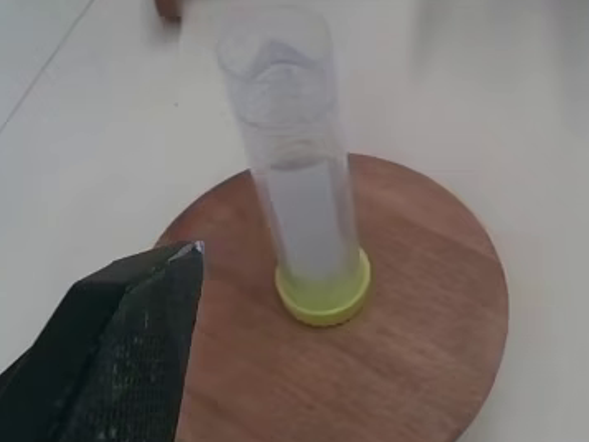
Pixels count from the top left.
the spot at pixel (520,182) observed depth (millimetres) = 272
the spot at pixel (362,149) distance from viewpoint (millimetres) = 296
measured depth of the spot at pixel (405,164) (millimetres) = 288
the spot at pixel (560,28) depth (from camera) (millimetres) = 326
closer to viewer the spot at pixel (444,101) vs the spot at pixel (243,305) = spot at pixel (243,305)
the spot at pixel (401,333) distance from viewpoint (millimetres) = 230
the spot at pixel (243,305) → the spot at pixel (362,149) length (millimetres) = 95
